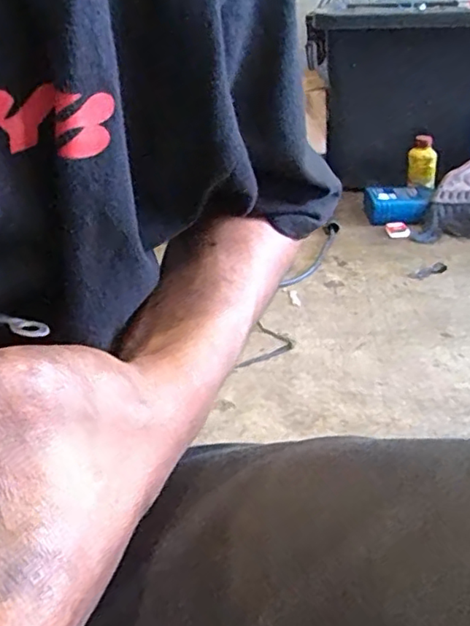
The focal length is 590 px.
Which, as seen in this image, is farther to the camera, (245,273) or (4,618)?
(245,273)

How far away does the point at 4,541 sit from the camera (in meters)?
0.145

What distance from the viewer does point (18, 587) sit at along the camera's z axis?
0.460 ft

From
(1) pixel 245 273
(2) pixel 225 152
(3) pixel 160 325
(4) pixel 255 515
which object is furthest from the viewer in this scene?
(1) pixel 245 273

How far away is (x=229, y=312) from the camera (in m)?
0.255

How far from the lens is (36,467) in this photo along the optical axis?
15.5 cm

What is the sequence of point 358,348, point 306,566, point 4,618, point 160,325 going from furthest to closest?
point 358,348, point 160,325, point 306,566, point 4,618

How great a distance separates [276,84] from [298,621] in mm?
207

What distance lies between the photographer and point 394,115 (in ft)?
5.040

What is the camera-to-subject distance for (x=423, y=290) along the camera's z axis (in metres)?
1.027

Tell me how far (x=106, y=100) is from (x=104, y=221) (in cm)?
4.0

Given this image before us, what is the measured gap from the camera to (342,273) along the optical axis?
3.595ft

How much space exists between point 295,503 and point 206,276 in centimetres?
11.3

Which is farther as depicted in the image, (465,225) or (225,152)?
(465,225)

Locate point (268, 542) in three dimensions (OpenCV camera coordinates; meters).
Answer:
(0.010, 0.067, 0.183)

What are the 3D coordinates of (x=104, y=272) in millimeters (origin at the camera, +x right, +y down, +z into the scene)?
(-45, -15, 209)

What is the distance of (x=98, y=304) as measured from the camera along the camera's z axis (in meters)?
0.218

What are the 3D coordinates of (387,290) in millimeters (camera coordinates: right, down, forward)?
(273, -42, 1035)

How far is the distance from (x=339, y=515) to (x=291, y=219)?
0.577ft

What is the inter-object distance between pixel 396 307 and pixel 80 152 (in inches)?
33.76

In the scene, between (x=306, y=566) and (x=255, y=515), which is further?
(x=255, y=515)

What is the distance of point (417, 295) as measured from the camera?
3.334 ft

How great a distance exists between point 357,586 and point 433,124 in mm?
1445
